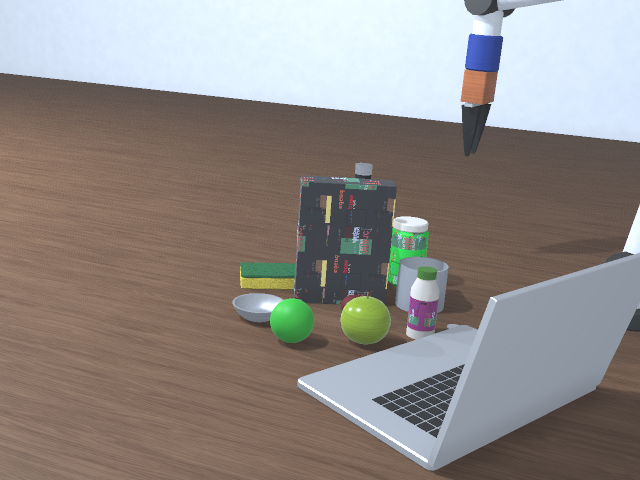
For this image, determine the depth of the jar at (407, 242). (in mm) Answer in a sentence.
That's 1353 millimetres.
From the camera's viewpoint, is the bowl at (256, 305) closer in than the laptop at (502, 371)?
no
I'm trying to tell which is farther from the camera, the spot at pixel (449, 147) or the spot at pixel (544, 401). Answer in a sentence.
The spot at pixel (449, 147) is further.
How far apart, point to point, are the bowl at (256, 305) and the laptop at (502, 371) (mm)? Answer in a sentence.
It's about 524 millimetres.
the depth at the spot at pixel (269, 21) (mm)? Answer in a sentence.
The spot at pixel (269, 21) sits about 4271 millimetres away.
